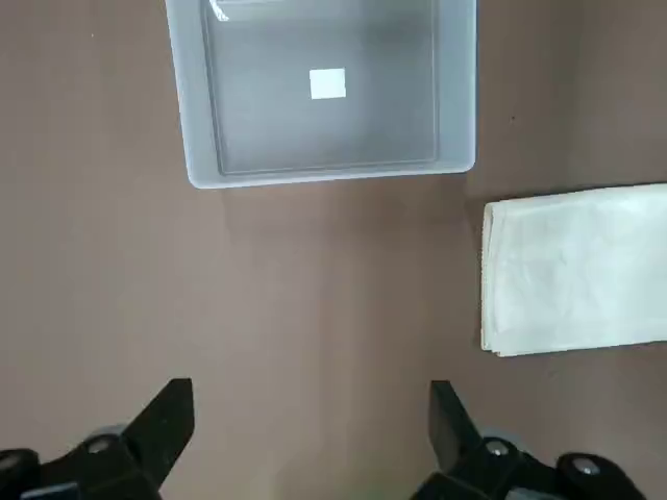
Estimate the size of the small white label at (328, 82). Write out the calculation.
Physical span ≈ 4.4 cm
Edge pixels: (311, 84), (344, 82)
Apparent span = √((344 - 311)² + (84 - 82)²) = 33 px
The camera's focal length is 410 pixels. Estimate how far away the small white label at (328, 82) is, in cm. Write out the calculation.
Distance from the camera = focal length · physical span / apparent span = 410 · 4.4 / 33 = 54.7 cm
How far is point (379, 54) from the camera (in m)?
0.525
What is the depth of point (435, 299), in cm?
59.7
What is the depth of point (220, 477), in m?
0.639
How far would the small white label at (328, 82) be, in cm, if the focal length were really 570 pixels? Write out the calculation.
Distance from the camera = focal length · physical span / apparent span = 570 · 4.4 / 33 = 76.0 cm
